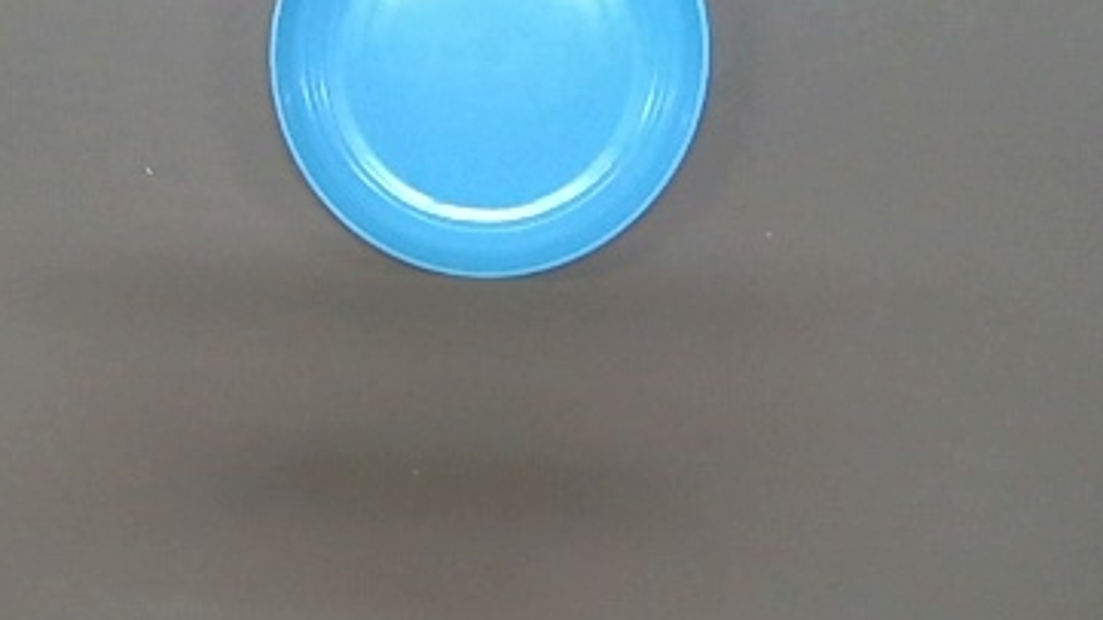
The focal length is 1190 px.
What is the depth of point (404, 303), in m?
0.59
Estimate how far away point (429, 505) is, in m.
0.62
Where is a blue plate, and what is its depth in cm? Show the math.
Position in the image: (487, 56)
Edges: (273, 54), (707, 54)
Apparent size = 707 - 273 = 434 px
Actual size ≈ 19.6 cm
Depth = focal length * actual size / apparent size = 1190 * 19.6 / 434 = 53.7 cm
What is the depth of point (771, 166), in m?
0.56
